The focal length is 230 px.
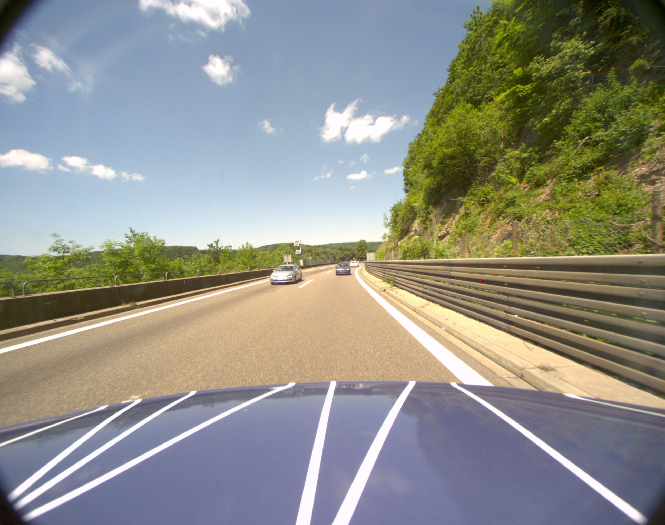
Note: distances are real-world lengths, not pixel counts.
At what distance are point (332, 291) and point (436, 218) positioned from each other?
17002 millimetres

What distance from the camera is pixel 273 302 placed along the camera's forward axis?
9.98m

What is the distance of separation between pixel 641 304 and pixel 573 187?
7.23m

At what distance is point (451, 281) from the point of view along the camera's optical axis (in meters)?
5.88

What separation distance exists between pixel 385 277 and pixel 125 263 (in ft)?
55.7

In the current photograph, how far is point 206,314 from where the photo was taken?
799 cm

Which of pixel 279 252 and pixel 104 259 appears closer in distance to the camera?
pixel 104 259

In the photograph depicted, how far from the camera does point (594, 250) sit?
16.4 ft

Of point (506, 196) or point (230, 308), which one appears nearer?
point (230, 308)

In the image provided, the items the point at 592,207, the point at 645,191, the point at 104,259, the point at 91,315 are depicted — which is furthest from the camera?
the point at 104,259

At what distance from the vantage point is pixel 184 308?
9.12m

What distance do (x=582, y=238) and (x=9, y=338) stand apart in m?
13.3

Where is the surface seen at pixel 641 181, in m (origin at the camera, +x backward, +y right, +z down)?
(-5.88, 7.75, -2.10)

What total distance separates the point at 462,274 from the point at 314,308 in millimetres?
4989

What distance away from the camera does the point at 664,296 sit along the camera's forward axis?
205 centimetres

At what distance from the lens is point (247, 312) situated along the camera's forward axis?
8012 mm

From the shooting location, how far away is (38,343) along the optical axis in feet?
17.5

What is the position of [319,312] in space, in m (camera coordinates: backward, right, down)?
(-7.80, -0.47, 1.56)

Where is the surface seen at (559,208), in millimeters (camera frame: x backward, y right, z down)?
(-7322, 7084, -1778)

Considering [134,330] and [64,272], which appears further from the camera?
[64,272]

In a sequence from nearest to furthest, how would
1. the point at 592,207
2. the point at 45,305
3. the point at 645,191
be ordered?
the point at 645,191
the point at 45,305
the point at 592,207

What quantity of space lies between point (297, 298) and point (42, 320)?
25.4 feet

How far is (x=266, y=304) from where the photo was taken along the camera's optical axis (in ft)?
31.2
